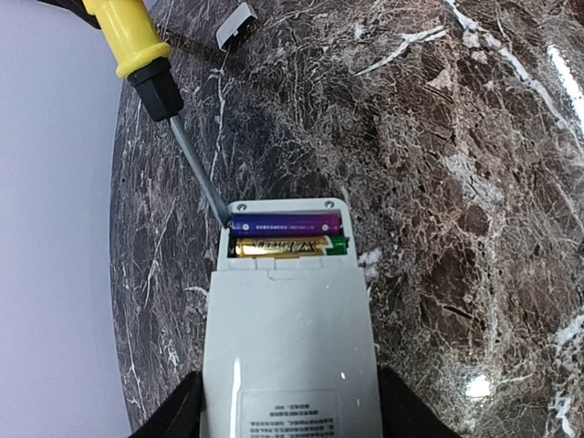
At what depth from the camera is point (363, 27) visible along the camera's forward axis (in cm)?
19.6

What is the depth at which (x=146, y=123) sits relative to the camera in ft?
1.47

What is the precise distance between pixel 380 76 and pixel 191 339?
0.997 feet

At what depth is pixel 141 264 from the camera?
0.41 meters

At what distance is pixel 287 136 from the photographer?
238mm

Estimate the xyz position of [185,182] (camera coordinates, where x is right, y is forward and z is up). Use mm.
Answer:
(-111, 337, 42)

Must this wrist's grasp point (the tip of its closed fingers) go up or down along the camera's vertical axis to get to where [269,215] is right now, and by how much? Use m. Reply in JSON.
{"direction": "up", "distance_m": 0.056}

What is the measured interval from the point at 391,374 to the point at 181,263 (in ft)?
0.94

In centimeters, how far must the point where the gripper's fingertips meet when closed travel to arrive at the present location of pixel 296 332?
1.9

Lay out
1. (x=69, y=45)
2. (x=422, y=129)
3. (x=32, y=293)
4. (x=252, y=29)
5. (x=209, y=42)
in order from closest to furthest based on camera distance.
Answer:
(x=422, y=129), (x=252, y=29), (x=209, y=42), (x=32, y=293), (x=69, y=45)

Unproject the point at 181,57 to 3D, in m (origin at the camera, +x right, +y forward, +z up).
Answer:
(-0.148, 0.392, 0.233)

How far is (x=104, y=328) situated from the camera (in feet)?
1.66

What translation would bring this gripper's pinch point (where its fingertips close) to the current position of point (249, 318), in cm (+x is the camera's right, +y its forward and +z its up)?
(-1.4, 0.4, 2.3)

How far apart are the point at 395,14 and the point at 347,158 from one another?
0.11 meters

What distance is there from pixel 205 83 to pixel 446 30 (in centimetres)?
26.7

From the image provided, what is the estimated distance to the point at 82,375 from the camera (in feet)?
1.49

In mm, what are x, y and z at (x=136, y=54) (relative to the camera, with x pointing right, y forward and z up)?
(-44, 77, 50)

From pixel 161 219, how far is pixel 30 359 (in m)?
0.39

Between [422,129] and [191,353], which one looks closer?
[422,129]

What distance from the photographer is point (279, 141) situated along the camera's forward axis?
0.799ft

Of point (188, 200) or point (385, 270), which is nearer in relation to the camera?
point (385, 270)

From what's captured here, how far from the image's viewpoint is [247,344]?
9.1cm

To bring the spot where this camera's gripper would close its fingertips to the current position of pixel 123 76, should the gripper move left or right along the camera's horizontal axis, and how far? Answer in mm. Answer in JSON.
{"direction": "left", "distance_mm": 52}

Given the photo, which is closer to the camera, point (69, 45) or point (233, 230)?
point (233, 230)

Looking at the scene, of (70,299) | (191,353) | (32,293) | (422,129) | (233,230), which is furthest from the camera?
(70,299)

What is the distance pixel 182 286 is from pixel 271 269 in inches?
9.94

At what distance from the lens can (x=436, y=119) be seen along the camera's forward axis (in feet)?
0.53
